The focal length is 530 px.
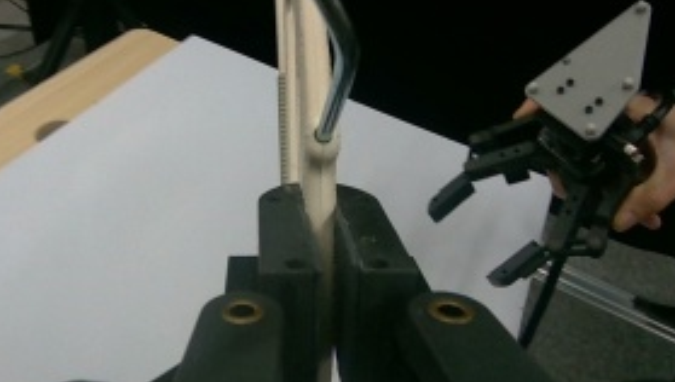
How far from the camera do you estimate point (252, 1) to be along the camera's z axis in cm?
115.8

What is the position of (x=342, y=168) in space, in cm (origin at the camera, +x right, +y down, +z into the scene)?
(0.3, -2.5, 57.6)

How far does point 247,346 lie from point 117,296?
0.396 metres

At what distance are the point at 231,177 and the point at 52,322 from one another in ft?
0.722

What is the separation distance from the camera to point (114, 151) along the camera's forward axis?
1.712ft

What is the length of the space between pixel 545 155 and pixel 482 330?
344 millimetres

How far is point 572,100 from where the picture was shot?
34.3 cm

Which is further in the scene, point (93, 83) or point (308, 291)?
point (93, 83)

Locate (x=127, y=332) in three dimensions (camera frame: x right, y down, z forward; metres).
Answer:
(-0.166, 0.112, 0.396)

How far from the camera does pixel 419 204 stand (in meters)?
0.562

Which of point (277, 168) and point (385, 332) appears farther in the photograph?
point (277, 168)

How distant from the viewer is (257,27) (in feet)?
3.911

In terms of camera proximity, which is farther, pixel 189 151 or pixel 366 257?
pixel 189 151

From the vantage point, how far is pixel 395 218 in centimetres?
54.1

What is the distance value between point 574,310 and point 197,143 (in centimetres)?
105.4

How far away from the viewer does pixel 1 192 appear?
45.6 centimetres

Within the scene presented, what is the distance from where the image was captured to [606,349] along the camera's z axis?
1232 mm

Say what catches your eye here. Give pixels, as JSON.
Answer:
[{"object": "metal hook", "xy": [327, 20]}]
